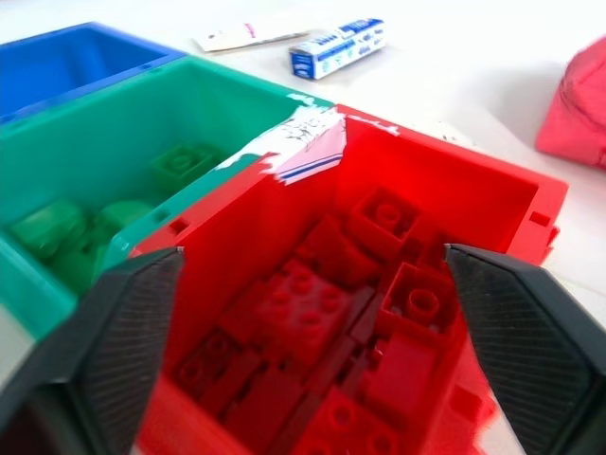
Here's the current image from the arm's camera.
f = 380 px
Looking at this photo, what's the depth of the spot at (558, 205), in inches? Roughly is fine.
6

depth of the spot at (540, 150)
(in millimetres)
315

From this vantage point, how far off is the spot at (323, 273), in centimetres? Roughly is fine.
20

